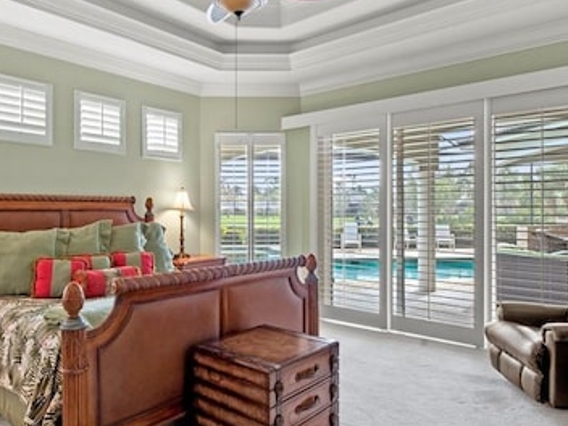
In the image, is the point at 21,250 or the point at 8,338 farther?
the point at 21,250

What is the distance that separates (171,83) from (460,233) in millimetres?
3548

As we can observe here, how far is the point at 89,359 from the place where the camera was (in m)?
2.04

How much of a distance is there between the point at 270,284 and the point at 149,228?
5.84ft

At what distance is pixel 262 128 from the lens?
572 centimetres

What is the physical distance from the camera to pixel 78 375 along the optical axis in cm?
195

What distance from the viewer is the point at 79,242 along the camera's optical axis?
3.67 metres

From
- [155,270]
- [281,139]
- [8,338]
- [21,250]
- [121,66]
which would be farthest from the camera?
[281,139]

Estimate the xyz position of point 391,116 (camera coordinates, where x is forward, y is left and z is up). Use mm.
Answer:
(5006, -1116, 1019)

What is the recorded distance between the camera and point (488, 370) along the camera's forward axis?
3.88m

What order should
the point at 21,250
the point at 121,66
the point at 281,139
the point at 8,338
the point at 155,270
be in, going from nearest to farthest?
the point at 8,338 < the point at 21,250 < the point at 155,270 < the point at 121,66 < the point at 281,139

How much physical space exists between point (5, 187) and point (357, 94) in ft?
12.4

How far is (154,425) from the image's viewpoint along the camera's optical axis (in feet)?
7.64

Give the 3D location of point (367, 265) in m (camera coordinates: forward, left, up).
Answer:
(5.14, -0.90, -0.59)

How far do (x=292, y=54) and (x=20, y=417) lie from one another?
4.23 metres

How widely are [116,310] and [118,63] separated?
11.2 feet

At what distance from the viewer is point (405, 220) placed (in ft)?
16.0

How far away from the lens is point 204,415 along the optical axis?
240 centimetres

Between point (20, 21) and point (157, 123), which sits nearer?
point (20, 21)

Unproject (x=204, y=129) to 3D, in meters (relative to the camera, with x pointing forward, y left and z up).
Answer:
(5.68, 1.03, 1.05)

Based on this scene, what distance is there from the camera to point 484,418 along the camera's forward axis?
2991 millimetres

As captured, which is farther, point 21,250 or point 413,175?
point 413,175

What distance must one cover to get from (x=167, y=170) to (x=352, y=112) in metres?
2.23
